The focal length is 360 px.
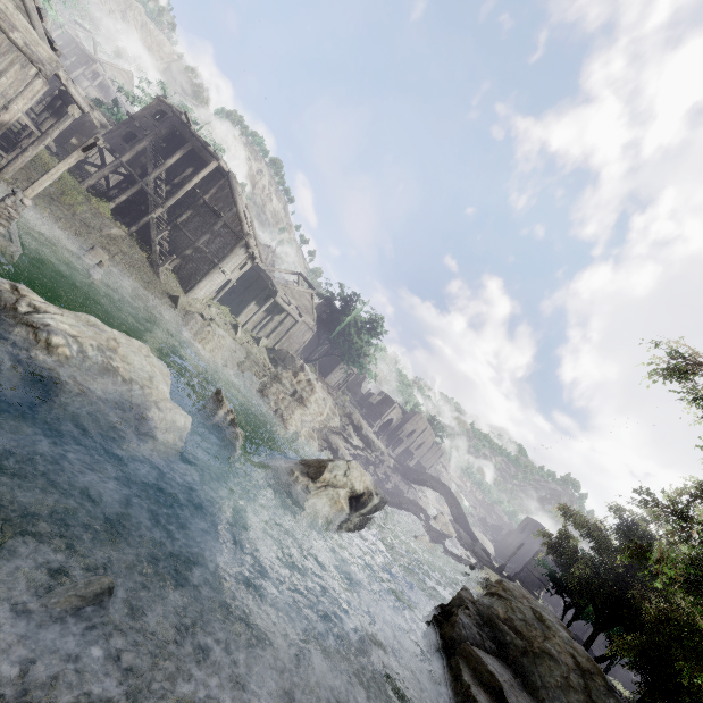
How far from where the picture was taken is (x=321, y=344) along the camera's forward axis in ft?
160

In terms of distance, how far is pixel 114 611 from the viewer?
581cm

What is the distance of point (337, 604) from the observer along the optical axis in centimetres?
1207

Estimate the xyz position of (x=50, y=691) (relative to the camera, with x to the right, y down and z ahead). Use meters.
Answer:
(-3.53, 3.98, 4.22)

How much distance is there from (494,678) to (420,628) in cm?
384

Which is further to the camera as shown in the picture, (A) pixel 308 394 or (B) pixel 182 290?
(A) pixel 308 394

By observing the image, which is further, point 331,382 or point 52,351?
point 331,382

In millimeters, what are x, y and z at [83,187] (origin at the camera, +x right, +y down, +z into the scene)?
(-19227, -11700, 25954)

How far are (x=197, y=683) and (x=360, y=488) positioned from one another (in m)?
13.2

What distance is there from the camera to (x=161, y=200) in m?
28.7

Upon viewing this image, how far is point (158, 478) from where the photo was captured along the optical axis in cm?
1059

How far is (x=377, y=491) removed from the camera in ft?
63.5

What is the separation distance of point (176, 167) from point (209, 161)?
13.2ft

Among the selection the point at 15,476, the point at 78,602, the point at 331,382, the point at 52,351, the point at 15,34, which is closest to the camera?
the point at 78,602

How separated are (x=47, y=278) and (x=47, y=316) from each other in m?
7.44

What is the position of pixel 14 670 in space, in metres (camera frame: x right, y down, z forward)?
(-3.88, 3.66, 4.13)

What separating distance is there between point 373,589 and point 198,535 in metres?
9.15

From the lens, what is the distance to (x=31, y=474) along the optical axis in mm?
7194

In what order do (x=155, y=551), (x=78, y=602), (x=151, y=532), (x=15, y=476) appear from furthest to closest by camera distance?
(x=151, y=532) > (x=155, y=551) > (x=15, y=476) > (x=78, y=602)

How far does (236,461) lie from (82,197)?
779 inches

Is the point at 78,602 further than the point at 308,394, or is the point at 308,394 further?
the point at 308,394

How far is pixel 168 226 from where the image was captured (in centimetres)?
2654

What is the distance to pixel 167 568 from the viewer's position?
7.68 meters
